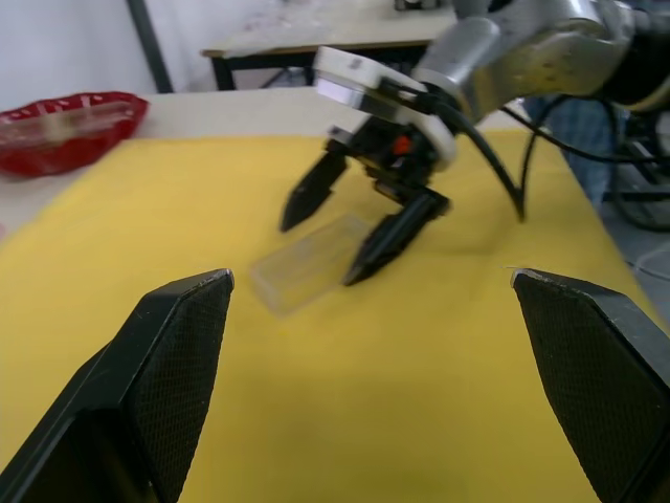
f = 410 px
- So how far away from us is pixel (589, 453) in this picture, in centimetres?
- approximately 7.2 cm
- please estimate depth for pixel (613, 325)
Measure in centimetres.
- approximately 6.6 cm
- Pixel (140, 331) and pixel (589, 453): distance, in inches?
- approximately 3.1 in
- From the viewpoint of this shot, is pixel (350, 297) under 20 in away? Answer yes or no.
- yes
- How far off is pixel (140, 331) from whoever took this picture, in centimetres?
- approximately 6.6 cm
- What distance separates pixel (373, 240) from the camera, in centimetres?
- approximately 27.4 cm
